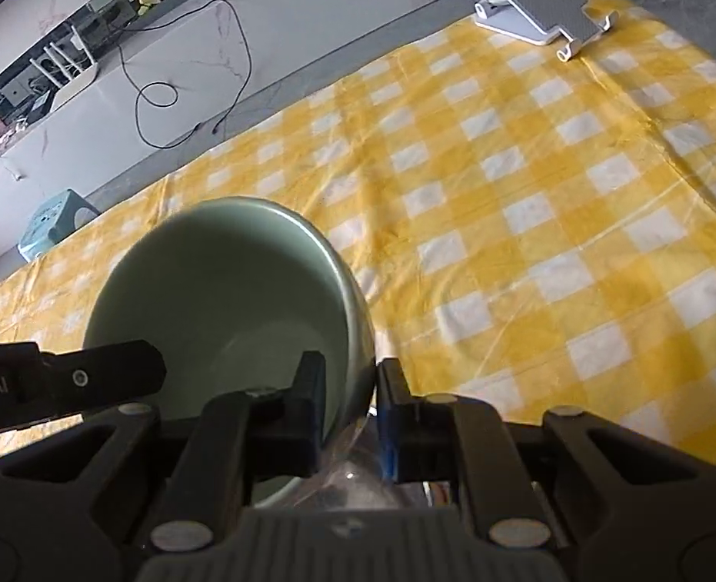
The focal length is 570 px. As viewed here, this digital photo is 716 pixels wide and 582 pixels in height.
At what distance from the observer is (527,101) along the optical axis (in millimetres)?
410

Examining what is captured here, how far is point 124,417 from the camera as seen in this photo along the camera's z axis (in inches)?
3.44

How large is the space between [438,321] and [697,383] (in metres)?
0.150

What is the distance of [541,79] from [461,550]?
16.89 inches

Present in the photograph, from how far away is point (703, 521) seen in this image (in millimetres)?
56

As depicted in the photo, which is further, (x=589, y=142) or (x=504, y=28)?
(x=504, y=28)

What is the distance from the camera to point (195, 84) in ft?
4.795

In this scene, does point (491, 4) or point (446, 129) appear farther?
point (491, 4)

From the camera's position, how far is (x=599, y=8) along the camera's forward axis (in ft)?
1.429

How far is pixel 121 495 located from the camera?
0.230ft

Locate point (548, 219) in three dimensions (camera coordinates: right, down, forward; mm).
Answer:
(116, -42, 337)

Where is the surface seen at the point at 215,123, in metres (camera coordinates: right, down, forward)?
(-0.395, -0.460, 1.520)

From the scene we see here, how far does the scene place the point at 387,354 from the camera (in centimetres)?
33.6

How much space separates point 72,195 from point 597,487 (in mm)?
1555

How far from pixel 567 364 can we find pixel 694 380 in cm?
6.7

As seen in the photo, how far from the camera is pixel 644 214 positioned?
305 millimetres

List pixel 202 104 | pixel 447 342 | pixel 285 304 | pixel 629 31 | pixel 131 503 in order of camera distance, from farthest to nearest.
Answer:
1. pixel 202 104
2. pixel 629 31
3. pixel 447 342
4. pixel 285 304
5. pixel 131 503

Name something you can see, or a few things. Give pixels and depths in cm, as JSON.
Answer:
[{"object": "cloth", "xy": [631, 238], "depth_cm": 30.0}, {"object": "green bowl", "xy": [224, 300], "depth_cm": 16.8}]
